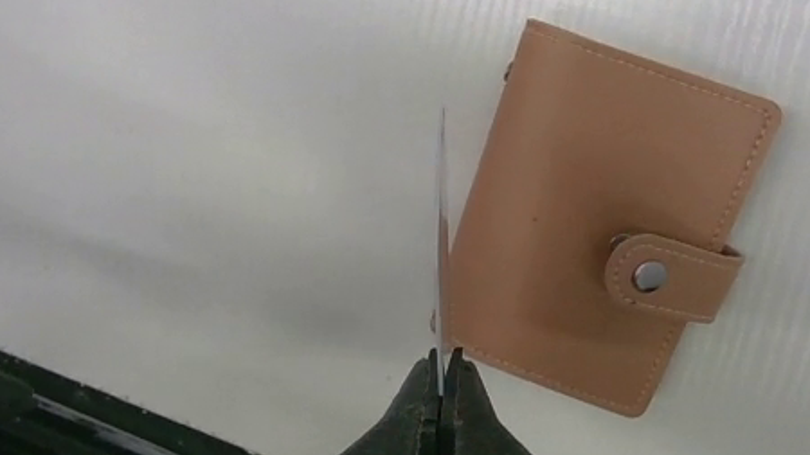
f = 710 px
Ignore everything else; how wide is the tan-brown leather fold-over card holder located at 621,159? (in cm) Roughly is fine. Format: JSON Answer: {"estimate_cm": 8}
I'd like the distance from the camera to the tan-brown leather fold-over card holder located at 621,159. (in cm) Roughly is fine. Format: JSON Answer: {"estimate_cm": 20}
